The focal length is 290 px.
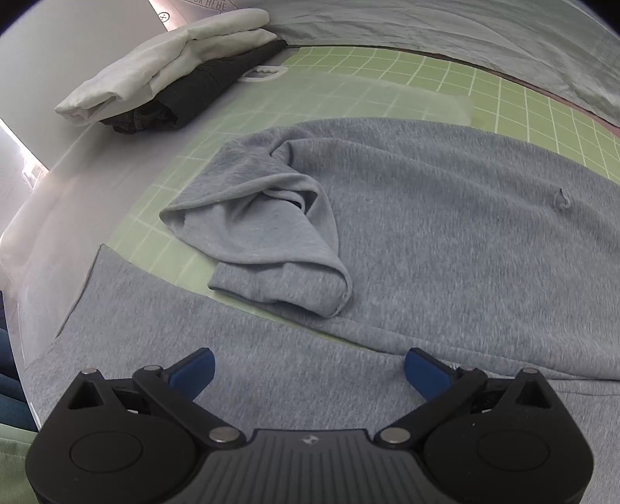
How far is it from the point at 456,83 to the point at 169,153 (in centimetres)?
38.2

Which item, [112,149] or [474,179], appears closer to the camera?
[474,179]

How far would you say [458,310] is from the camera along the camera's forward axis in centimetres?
16.3

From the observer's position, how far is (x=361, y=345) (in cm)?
17.3

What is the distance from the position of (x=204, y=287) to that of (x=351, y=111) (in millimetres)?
232

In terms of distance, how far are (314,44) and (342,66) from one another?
0.436 feet

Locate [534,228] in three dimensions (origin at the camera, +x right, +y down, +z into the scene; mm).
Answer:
(174, -44, 173)

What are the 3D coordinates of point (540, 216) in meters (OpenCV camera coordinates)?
(0.187, -0.056, 0.175)

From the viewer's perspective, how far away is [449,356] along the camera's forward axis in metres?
0.148

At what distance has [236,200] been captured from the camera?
22.1cm

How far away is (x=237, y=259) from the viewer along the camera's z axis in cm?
20.3

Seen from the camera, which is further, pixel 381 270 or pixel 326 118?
pixel 326 118

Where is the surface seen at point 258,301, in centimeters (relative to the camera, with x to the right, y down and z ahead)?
(-3.4, 1.0, 19.4)

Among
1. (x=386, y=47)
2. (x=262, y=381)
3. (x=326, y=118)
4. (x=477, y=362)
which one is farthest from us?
(x=386, y=47)

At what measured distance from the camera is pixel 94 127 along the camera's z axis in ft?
1.216

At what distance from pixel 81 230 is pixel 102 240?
78 millimetres

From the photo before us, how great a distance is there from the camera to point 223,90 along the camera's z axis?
352 mm

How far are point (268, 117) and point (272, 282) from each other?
0.222 m

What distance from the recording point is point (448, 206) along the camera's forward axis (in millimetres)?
197

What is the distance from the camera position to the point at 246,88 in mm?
349

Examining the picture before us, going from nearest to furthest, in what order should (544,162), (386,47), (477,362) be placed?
(477,362) → (544,162) → (386,47)

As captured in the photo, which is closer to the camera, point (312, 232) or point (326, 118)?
point (312, 232)

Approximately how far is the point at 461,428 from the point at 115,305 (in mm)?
280
